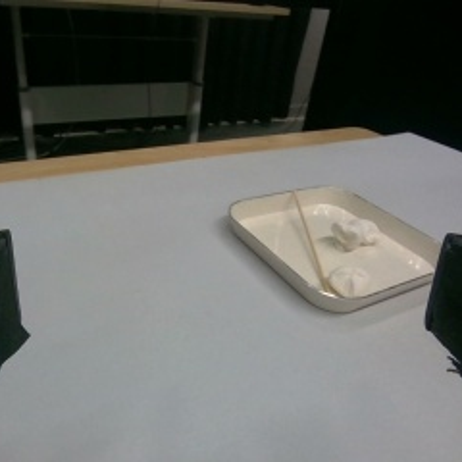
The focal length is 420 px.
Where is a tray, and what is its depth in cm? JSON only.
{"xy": [399, 260], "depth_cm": 35.7}
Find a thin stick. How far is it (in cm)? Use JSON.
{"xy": [320, 274], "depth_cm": 33.3}
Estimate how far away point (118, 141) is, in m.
2.071
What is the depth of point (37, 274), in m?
0.308
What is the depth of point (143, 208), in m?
0.405
